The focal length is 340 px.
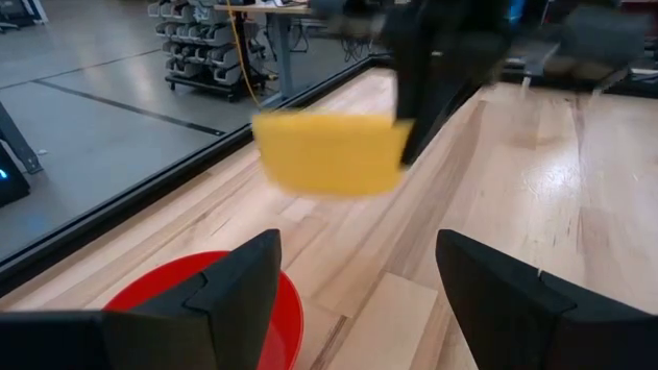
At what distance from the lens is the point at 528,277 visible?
7.0 cm

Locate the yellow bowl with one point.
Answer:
(327, 154)

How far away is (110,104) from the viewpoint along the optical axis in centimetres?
317.1

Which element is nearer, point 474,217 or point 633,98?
point 474,217

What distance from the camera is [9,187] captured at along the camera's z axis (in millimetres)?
1920

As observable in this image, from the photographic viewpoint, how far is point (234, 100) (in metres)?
3.198

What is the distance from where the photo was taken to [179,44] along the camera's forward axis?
3.393 m

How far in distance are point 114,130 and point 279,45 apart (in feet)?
5.535

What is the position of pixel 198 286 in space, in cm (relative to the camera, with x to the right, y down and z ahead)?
(-2.7, 2.1, 6.9)

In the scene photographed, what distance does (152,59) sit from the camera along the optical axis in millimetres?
4326

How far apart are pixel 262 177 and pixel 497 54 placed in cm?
28.3

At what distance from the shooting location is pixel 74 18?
513.1cm

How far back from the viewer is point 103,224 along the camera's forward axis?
0.320m

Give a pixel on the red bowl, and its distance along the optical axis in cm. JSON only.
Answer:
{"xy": [279, 329], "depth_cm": 21.7}

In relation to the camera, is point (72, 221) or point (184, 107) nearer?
point (72, 221)

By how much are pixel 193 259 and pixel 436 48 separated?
202 mm

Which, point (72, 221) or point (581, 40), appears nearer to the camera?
point (581, 40)

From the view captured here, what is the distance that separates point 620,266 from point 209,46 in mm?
3517

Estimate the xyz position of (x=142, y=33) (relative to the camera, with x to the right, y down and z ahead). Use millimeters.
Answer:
(-2736, -2214, 4930)
